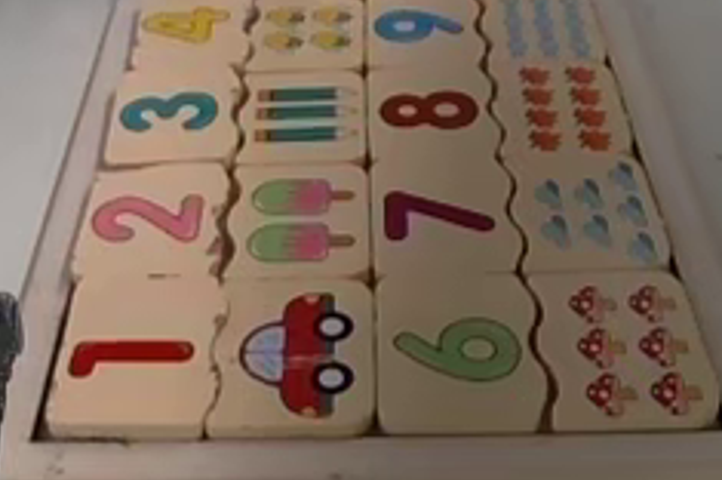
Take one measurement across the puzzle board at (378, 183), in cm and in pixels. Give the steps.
Actual size ≈ 13.4 cm
Edge pixels: (59, 183), (686, 183)
Size in the image = 686 - 59 = 627 px
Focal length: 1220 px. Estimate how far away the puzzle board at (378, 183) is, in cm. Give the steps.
Distance = focal length * actual size / size in the image = 1220 * 13.4 / 627 = 26.1 cm
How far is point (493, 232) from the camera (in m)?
0.241
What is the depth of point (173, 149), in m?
0.269
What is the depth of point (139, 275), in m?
0.236
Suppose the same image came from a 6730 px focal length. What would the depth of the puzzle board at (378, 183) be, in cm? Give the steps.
Distance = focal length * actual size / size in the image = 6730 * 13.4 / 627 = 143.8 cm
